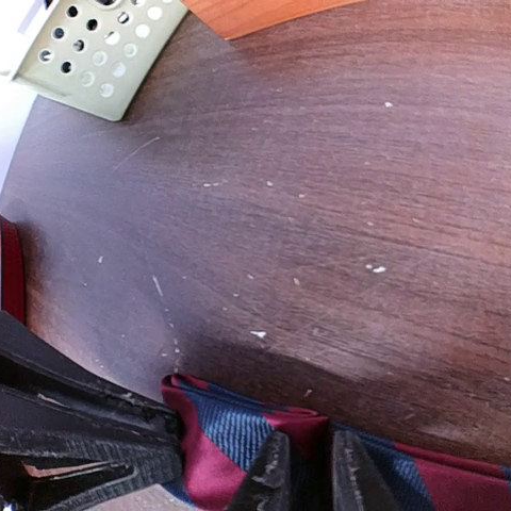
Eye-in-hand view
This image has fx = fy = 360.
Operator: Would a move to the left bring the gripper in line with the striped fabric at (228, 426)? (Y/N)
Robot: Y.
Operator: What is the forward (approach-axis) distance from the jaw tips to the striped fabric at (228, 426)? Answer in a sentence.
Robot: Along where the gripper points, the separation between its tips and the striped fabric at (228, 426) is 0.006 m.
